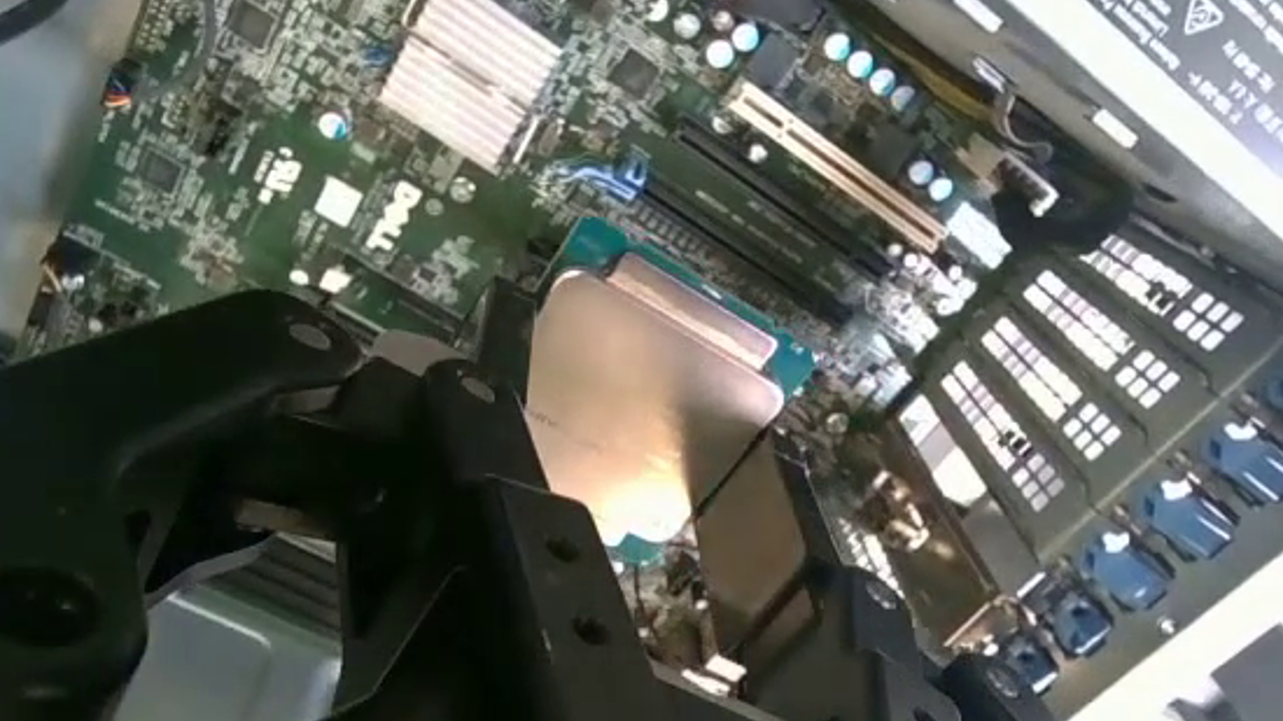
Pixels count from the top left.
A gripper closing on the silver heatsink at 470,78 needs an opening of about 0.041m.
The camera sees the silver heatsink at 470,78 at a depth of 0.284m.
